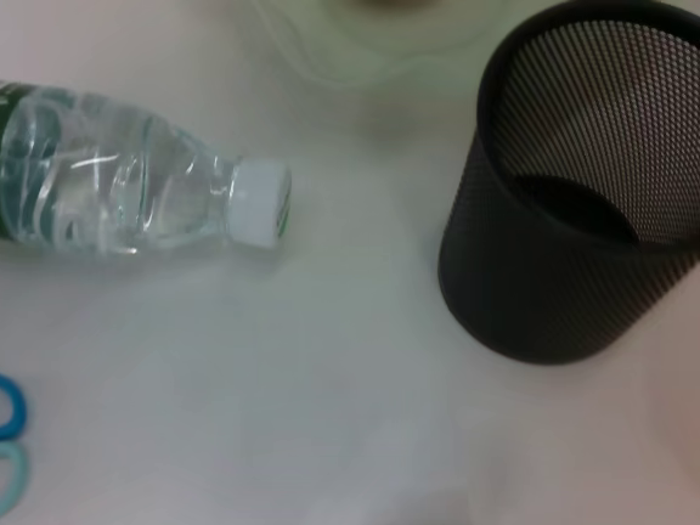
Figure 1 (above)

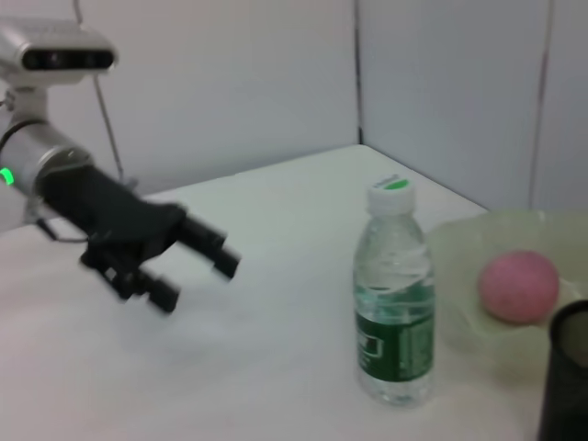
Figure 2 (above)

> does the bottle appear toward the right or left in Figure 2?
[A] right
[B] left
A
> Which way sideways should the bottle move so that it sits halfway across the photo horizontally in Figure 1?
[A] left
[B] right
B
